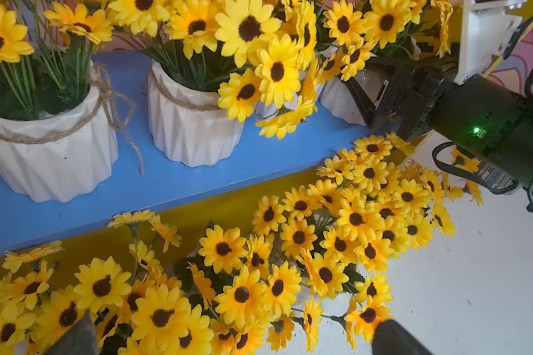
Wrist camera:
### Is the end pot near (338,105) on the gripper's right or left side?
Right.

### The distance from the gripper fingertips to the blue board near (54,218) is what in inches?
Approximately 7.8 in.

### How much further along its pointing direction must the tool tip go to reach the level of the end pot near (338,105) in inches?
Approximately 11.4 in.

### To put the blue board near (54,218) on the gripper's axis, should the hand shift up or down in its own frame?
Down.

